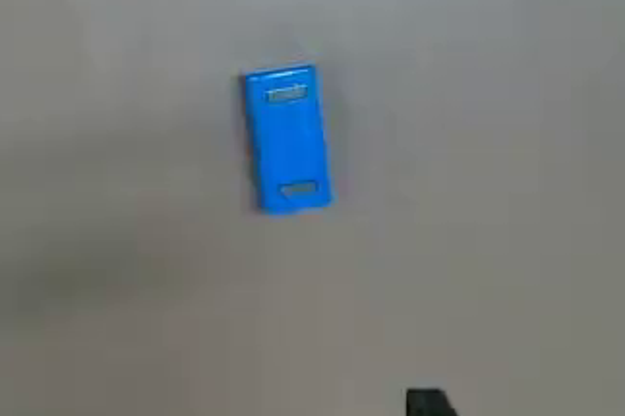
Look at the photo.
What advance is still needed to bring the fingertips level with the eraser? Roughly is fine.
41 cm
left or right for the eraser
right
